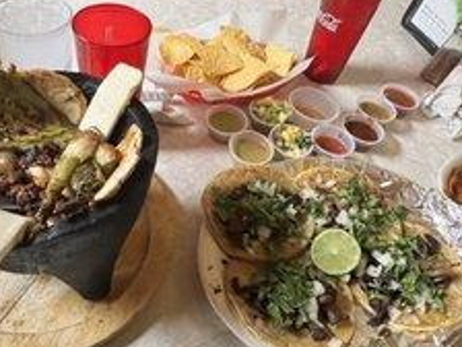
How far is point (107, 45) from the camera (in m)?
0.74
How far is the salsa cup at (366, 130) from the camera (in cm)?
77.0
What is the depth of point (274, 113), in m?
0.76
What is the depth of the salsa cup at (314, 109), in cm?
81.3
